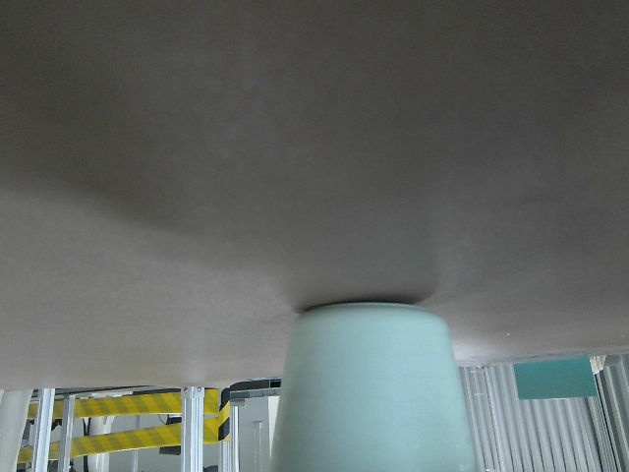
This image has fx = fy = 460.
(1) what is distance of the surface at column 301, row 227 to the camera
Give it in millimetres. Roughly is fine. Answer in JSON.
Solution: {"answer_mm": 83}
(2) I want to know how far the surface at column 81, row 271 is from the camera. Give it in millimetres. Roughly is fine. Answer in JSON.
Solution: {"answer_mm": 101}
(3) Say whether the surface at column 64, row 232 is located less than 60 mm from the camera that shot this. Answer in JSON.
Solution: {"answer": false}
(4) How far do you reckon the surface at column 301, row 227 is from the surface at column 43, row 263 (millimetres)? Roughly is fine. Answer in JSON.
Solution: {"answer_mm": 54}
